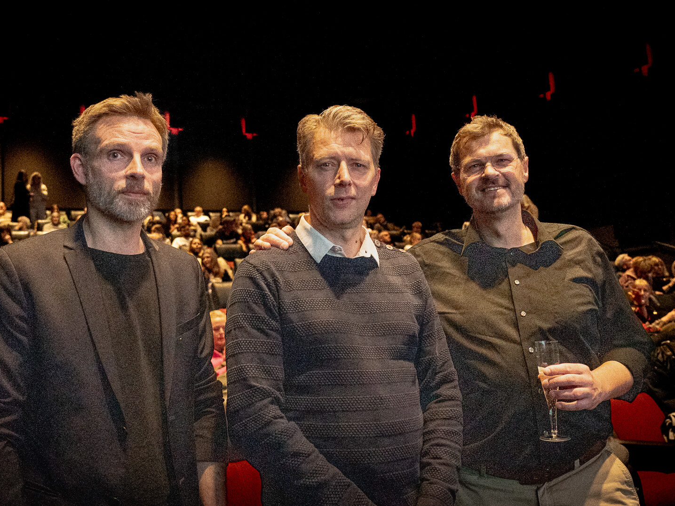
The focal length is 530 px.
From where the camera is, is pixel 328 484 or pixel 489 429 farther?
pixel 489 429

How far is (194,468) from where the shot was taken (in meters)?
1.22

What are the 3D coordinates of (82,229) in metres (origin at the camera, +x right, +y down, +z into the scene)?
(-0.63, -0.06, 1.27)

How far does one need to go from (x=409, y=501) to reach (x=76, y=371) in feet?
2.53

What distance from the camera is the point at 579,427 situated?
1.46 meters

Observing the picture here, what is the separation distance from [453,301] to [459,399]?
0.32m

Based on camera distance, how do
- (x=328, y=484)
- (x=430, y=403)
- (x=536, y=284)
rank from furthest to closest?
(x=536, y=284) → (x=430, y=403) → (x=328, y=484)

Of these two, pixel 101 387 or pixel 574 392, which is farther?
pixel 574 392

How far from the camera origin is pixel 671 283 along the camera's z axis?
22.6 feet

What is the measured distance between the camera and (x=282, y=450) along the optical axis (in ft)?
3.53

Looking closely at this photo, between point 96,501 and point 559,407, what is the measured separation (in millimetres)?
1091

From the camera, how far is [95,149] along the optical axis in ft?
4.11

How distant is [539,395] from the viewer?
141 centimetres

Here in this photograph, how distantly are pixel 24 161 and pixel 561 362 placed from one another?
1530 centimetres

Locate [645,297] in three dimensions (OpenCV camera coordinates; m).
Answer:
(3.27, 0.48, 5.88)

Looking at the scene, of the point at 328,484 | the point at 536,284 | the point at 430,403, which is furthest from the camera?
the point at 536,284

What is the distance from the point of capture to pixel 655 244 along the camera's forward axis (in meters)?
9.57

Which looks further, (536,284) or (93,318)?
(536,284)

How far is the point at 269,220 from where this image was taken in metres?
12.5

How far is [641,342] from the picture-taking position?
5.19ft

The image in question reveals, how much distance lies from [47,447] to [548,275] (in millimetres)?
1355

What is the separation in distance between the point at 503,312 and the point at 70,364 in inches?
43.5

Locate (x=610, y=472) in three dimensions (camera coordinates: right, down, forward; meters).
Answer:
(0.74, 0.59, 1.49)
